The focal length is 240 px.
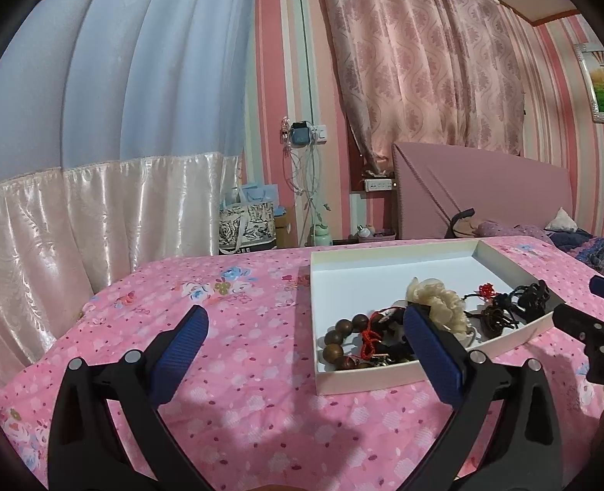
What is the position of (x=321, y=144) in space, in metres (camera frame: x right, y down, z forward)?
(0.098, -0.505, 1.122)

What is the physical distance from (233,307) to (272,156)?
100.8 cm

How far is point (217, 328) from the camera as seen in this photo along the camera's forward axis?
0.256 metres

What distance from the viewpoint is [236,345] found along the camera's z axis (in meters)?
0.231

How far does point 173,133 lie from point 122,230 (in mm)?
292

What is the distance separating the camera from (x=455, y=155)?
1054 mm

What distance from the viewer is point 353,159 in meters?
1.144

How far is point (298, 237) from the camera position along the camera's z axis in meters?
1.281

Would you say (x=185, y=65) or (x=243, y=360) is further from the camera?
(x=185, y=65)

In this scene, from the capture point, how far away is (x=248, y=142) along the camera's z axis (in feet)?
3.688

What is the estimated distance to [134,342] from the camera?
21.1 cm

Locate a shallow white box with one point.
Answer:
[319, 288]

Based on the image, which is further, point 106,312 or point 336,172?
point 336,172

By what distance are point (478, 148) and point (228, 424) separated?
1663mm

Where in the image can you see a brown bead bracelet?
(343, 341)

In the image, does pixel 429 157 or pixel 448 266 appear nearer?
pixel 448 266

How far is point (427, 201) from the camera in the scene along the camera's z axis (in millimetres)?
1074

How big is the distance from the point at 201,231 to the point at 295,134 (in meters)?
0.720

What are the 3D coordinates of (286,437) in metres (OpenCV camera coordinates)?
(-0.011, 0.140, 0.132)

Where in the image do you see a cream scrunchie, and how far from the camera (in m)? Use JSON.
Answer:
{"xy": [439, 301], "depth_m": 0.178}
